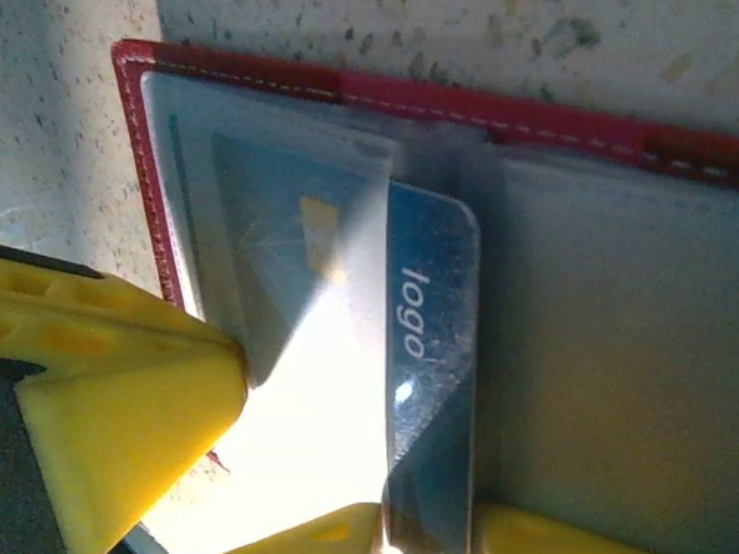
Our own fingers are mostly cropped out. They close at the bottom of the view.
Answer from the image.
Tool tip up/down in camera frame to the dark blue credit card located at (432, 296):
Up
